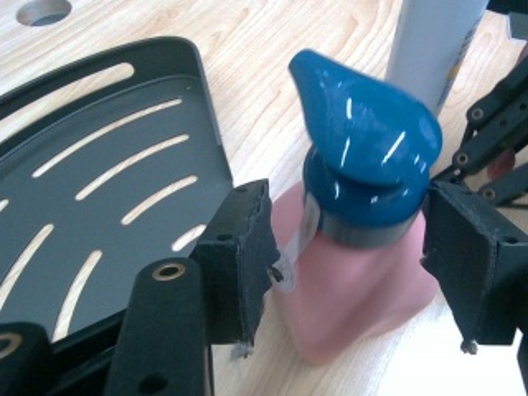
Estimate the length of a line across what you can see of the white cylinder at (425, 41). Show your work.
Real size ~ 3.3 cm
Edge pixels: (396, 29), (461, 57)
Apparent size = sqrt((461 - 396)**2 + (57 - 29)**2) = 71 px
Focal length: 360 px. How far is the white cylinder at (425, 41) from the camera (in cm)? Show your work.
Distance from the camera = focal length * real size / apparent size = 360 * 3.3 / 71 = 16.7 cm
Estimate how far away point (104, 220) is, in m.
0.23
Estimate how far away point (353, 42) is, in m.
0.34
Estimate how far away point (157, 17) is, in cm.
35.6
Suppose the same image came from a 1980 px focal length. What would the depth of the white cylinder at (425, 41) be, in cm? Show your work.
Distance from the camera = focal length * real size / apparent size = 1980 * 3.3 / 71 = 92.0 cm
